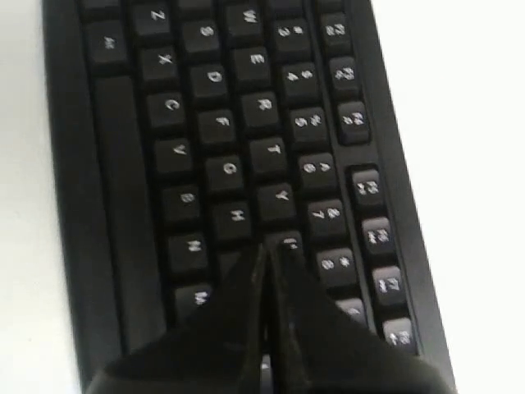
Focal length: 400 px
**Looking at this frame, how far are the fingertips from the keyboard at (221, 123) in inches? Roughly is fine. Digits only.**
3

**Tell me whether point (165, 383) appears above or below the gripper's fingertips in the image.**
below

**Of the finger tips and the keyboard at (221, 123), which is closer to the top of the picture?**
the keyboard at (221, 123)

